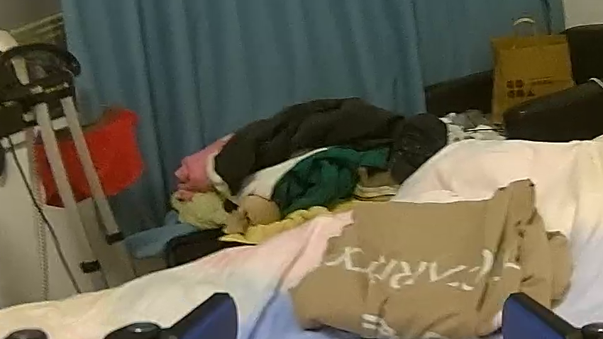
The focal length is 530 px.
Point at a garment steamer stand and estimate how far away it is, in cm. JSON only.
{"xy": [40, 61], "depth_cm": 112.3}
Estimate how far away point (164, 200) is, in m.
1.568
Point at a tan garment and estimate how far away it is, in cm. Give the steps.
Pixel: (410, 272)
Opposite edges: (293, 290), (568, 248)
Size in pixels = √((568 - 293)² + (290 - 248)²) = 278 px
Physical size ≈ 27.6 cm
Depth = focal length × physical size / size in pixels = 530 × 27.6 / 278 = 52.6 cm
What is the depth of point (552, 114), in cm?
117.7
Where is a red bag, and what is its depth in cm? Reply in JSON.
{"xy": [111, 137], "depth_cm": 122.3}
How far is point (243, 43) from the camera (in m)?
1.619
